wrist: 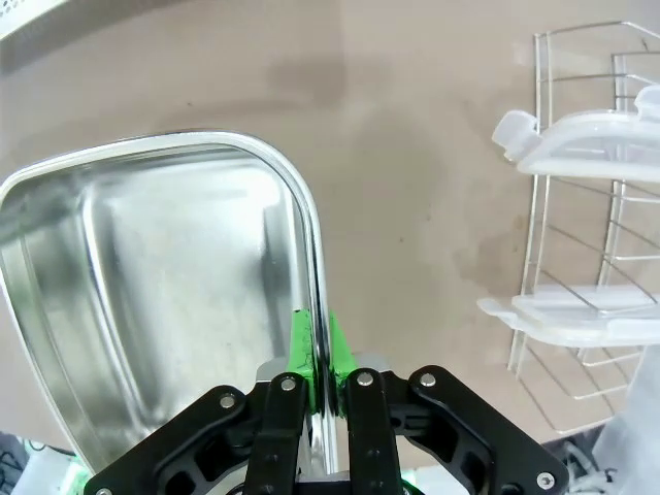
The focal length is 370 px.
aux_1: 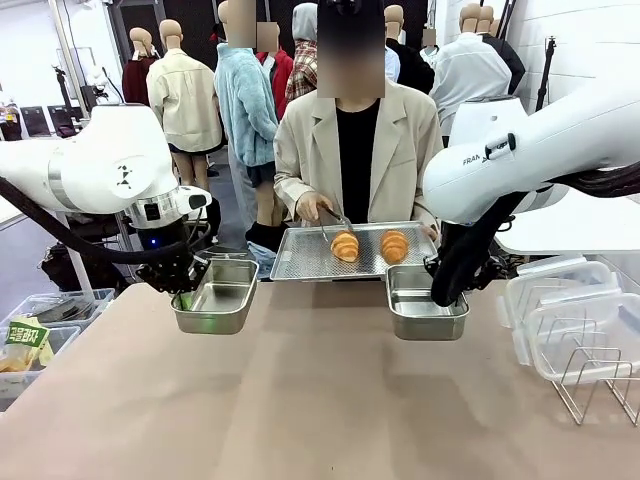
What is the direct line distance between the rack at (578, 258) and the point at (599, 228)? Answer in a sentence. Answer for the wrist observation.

That's roughly 0.034 m.

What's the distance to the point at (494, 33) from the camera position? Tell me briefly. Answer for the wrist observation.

Approximately 0.226 m.

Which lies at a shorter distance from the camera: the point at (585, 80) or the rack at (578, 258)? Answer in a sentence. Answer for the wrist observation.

The point at (585, 80) is in front.

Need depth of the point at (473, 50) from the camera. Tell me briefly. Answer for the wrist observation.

0.230 m, roughly.

